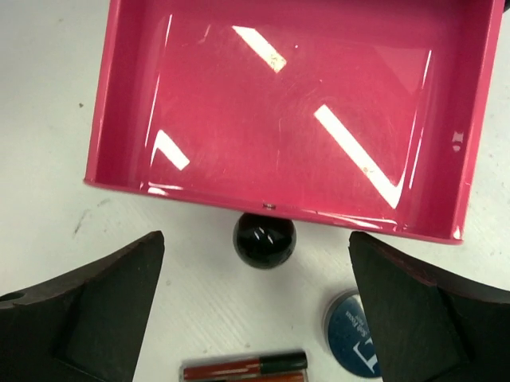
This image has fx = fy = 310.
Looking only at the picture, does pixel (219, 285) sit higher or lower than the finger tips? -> lower
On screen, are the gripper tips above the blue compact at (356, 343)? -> yes
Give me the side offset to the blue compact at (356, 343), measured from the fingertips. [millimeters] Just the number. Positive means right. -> 76
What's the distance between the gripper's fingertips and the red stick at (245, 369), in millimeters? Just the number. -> 158
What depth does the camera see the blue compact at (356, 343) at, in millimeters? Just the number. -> 236
